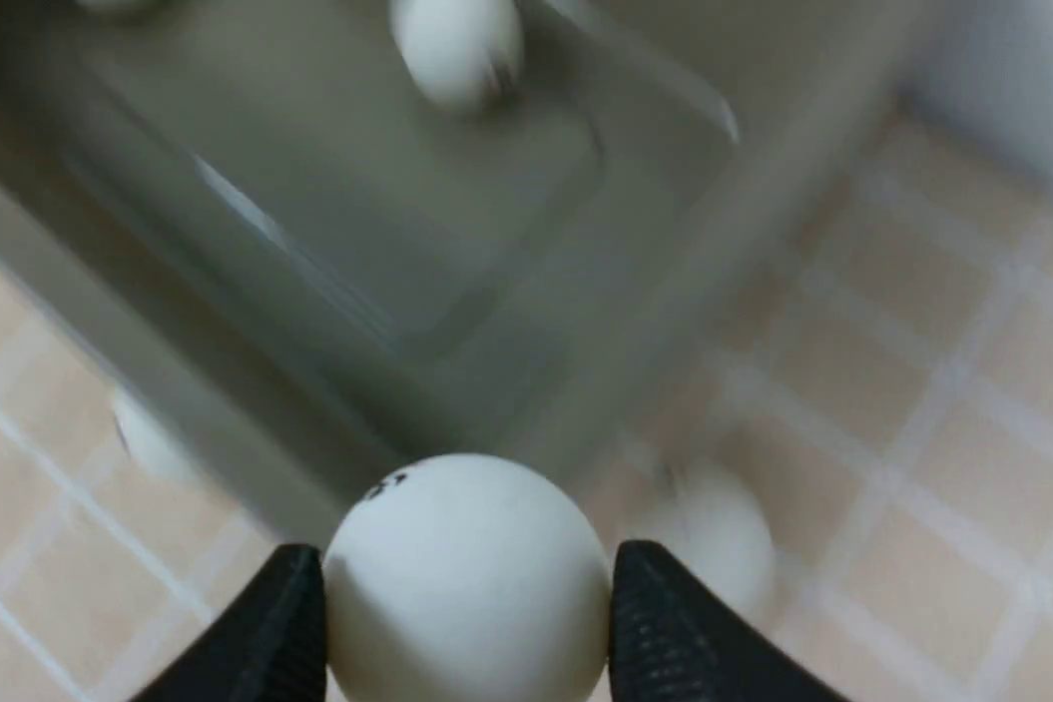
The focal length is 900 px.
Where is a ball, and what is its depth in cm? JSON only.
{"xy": [460, 36], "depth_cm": 28.2}
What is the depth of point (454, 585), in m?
0.105
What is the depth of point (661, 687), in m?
0.094
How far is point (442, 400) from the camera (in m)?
0.281
